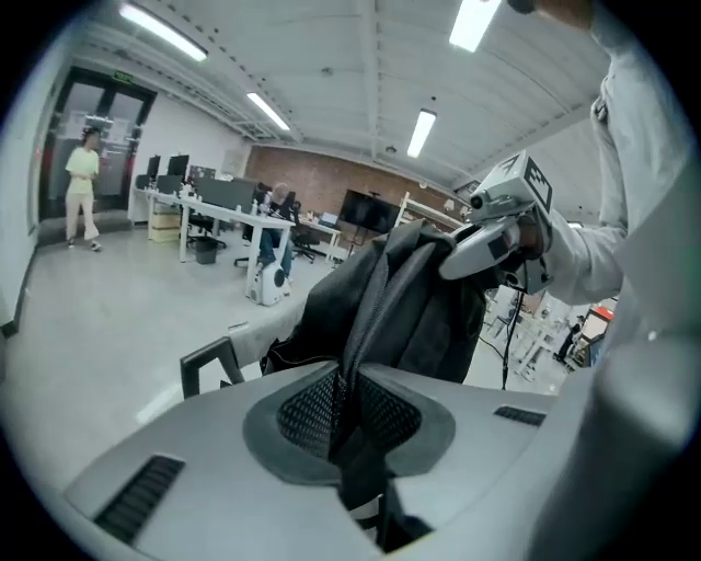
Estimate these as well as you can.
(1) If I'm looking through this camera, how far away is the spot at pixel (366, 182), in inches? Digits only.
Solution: 138.8
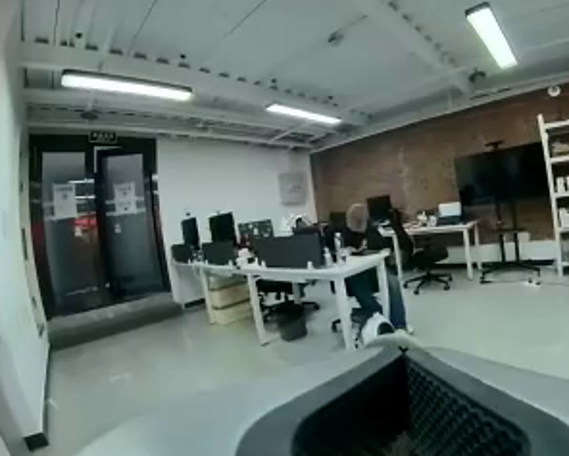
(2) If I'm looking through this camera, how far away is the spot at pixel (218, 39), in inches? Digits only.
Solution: 97.7
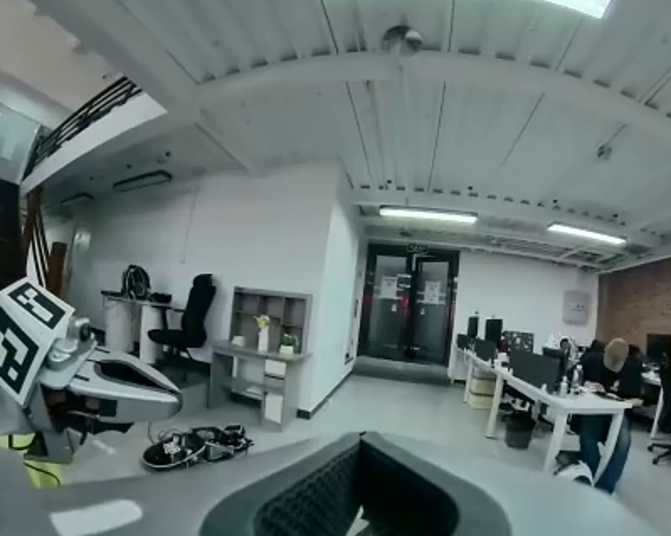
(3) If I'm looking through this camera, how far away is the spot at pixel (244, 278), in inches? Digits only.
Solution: 106.1
